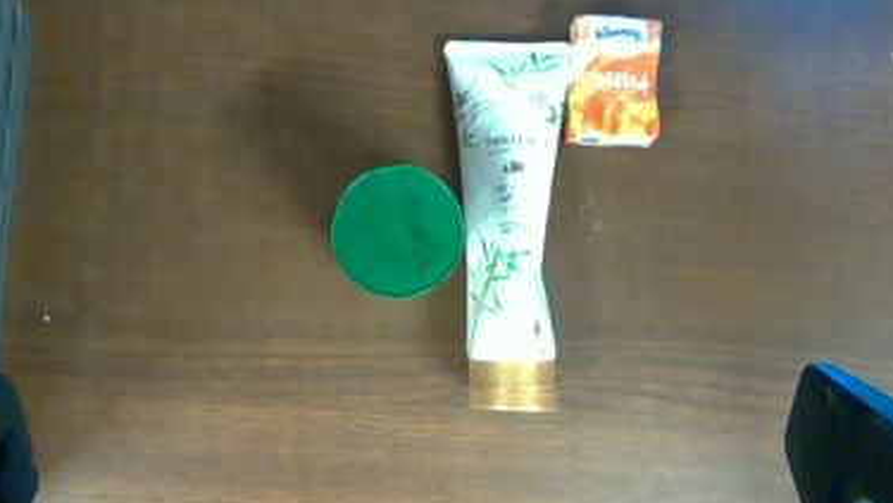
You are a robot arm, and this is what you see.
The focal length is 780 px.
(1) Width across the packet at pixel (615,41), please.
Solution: roughly 4.8 cm
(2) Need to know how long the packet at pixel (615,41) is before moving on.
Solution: roughly 7.6 cm
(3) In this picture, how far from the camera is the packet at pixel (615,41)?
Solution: roughly 45.9 cm
